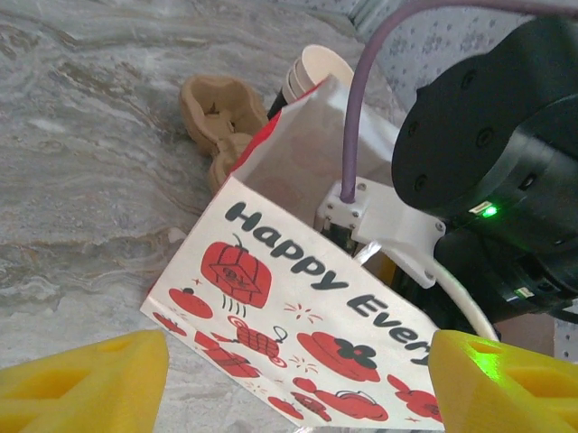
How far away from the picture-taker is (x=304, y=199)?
0.990ft

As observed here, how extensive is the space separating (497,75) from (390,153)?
0.142 meters

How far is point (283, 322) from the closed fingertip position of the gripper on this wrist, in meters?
0.136

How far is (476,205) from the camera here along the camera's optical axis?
110 mm

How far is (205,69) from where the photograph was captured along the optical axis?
1.749ft

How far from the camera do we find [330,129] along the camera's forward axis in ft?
0.865

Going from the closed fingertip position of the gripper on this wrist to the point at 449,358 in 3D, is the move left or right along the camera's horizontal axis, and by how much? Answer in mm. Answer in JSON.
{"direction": "right", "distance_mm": 35}

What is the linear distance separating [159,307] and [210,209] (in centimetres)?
17.4

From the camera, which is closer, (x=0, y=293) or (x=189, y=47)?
(x=0, y=293)

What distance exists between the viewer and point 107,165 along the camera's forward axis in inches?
15.52

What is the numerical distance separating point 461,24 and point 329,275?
2.543 ft

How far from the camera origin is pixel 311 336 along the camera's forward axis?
22.0cm

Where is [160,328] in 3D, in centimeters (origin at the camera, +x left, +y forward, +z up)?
(13.3, 35.1, -11.1)

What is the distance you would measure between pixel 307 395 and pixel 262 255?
0.164 m

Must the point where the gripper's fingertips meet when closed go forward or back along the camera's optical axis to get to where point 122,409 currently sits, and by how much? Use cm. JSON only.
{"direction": "back", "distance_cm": 2.2}

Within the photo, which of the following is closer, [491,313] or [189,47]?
[491,313]

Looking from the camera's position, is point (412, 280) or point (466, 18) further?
point (466, 18)

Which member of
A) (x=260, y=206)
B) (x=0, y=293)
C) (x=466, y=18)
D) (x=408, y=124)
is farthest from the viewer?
(x=466, y=18)

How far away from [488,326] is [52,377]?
176mm

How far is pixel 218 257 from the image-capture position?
8.32 inches

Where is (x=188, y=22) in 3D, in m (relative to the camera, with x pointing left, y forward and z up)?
(0.167, 0.558, 0.310)

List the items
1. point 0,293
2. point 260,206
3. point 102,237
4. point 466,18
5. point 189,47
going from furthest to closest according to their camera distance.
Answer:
1. point 466,18
2. point 189,47
3. point 102,237
4. point 0,293
5. point 260,206

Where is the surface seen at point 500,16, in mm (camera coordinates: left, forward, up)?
(-399, 674, 386)

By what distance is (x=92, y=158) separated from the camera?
38.8 cm

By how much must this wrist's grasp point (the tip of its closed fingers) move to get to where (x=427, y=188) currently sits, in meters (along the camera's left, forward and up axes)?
(-0.045, 0.029, 0.045)

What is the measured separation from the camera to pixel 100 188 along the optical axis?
379mm

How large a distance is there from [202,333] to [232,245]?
14.8 cm
